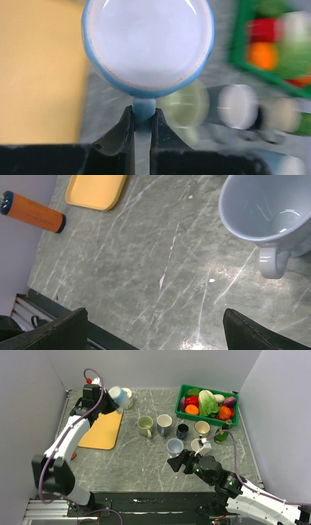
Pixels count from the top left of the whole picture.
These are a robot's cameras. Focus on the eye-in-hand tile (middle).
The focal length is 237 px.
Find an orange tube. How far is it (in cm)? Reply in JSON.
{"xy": [33, 211], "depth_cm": 55.1}
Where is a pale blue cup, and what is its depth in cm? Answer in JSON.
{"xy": [274, 198], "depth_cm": 24.4}
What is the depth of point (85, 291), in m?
0.501
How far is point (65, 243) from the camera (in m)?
0.594
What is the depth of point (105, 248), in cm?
48.6
